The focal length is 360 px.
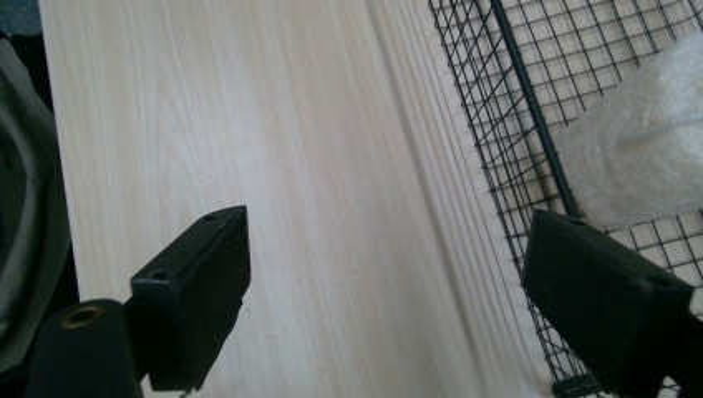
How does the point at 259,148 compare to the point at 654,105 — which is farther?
the point at 259,148

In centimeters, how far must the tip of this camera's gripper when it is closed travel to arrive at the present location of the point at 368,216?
9.3

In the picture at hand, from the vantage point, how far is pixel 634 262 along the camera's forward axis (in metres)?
0.07

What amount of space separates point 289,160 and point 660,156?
170mm

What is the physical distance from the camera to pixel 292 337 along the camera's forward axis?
198mm

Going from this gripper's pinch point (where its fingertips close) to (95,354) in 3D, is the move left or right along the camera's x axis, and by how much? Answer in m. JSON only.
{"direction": "left", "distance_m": 0.046}

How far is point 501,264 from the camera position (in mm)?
197

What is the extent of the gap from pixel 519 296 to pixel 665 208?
7.8 cm

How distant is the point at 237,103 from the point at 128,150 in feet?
0.24

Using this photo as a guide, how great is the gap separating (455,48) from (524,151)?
7.4 centimetres

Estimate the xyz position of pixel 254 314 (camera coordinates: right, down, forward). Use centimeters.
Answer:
(-5.4, 6.5, 20.1)

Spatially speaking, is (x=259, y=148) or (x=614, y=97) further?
(x=259, y=148)

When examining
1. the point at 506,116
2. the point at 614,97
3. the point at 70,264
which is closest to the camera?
the point at 614,97

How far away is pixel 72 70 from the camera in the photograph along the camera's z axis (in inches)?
9.06

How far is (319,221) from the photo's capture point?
0.677 feet

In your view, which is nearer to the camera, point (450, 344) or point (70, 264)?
point (450, 344)

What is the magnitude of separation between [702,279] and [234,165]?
26.3 centimetres

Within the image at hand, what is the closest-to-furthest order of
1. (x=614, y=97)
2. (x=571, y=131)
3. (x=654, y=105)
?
(x=654, y=105), (x=614, y=97), (x=571, y=131)

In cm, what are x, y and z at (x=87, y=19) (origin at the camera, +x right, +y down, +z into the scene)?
(-17.4, -11.8, 23.5)

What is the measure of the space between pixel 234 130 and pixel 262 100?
0.03m

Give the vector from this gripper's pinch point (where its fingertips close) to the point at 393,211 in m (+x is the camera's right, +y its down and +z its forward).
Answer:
(0.015, 0.001, 0.092)

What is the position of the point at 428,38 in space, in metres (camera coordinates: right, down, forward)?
(0.047, -0.098, 0.220)

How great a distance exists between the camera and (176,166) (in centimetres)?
21.6

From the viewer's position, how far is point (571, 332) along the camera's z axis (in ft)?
0.26

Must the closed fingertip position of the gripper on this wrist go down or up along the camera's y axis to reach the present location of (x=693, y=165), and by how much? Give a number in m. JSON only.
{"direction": "up", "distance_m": 0.018}

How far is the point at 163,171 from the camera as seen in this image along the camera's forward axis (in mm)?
216

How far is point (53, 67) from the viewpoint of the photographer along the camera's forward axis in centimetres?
23.1
